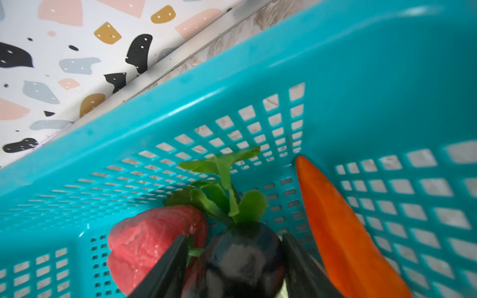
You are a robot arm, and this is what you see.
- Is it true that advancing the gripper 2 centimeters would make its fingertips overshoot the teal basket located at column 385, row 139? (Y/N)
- Y
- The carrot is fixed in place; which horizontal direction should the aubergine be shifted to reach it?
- right
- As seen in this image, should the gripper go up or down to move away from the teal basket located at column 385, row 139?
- down
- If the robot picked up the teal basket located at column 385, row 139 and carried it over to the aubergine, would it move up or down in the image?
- down
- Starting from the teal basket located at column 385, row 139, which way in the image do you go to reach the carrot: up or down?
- down
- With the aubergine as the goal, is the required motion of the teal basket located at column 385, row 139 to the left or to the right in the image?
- left
